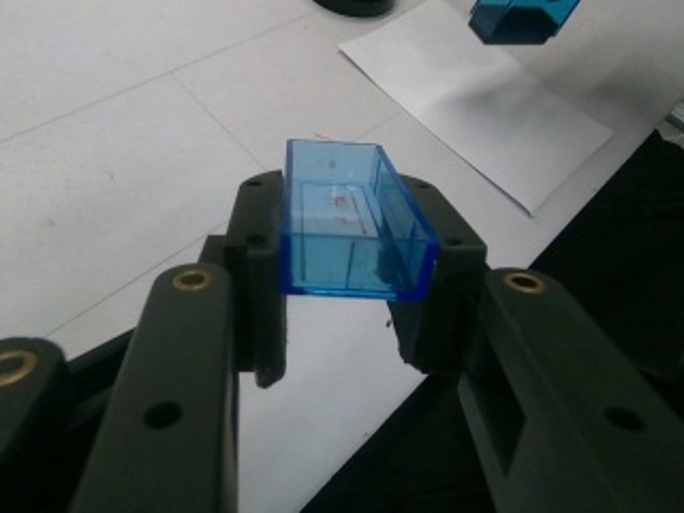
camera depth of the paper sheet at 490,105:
293 millimeters.
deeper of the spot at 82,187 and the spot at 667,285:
The spot at 667,285.
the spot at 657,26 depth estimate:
394 millimeters.
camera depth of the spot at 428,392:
195 millimeters.
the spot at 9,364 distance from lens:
59 millimeters.
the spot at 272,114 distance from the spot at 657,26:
344 millimeters.
